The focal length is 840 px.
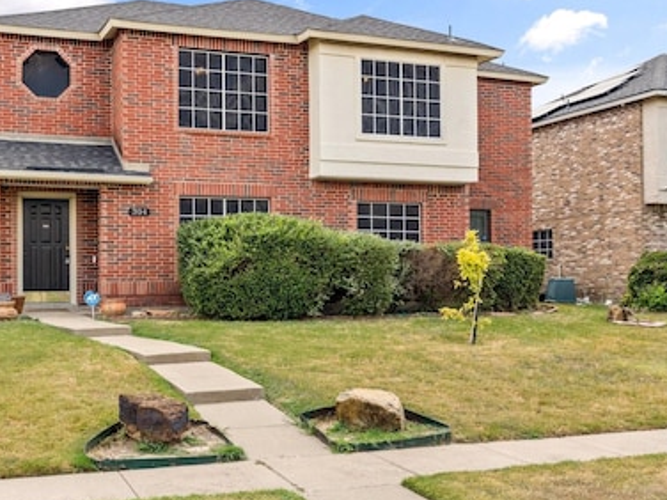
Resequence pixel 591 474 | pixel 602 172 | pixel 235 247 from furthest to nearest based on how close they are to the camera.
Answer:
pixel 602 172 → pixel 235 247 → pixel 591 474

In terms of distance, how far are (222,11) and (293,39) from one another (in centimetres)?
232

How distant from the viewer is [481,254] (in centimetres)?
1235

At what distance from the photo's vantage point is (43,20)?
670 inches

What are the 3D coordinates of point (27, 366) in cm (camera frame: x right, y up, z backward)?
(-343, -130, -928)

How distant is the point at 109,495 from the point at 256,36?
41.3 feet

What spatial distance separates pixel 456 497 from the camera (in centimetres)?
562

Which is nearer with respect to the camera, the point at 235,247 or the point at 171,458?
the point at 171,458

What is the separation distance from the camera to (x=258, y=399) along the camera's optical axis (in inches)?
343

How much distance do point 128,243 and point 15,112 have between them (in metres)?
3.60

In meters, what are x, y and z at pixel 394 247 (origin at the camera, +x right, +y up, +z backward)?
(1.10, 0.05, -15.10)

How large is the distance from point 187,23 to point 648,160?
12.3 m

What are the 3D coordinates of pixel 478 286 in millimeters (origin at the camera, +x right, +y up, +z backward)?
(2103, -532, -12267)

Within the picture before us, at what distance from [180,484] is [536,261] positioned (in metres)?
12.3

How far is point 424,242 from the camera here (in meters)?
18.0

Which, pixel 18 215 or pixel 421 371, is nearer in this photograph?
pixel 421 371

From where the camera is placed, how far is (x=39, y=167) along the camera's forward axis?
14819 mm

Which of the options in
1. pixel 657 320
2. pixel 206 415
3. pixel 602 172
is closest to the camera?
pixel 206 415

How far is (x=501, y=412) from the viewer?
8436 mm

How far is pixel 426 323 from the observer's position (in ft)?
46.3

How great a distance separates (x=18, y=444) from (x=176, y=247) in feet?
31.4

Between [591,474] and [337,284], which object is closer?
[591,474]

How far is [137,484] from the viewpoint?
230 inches
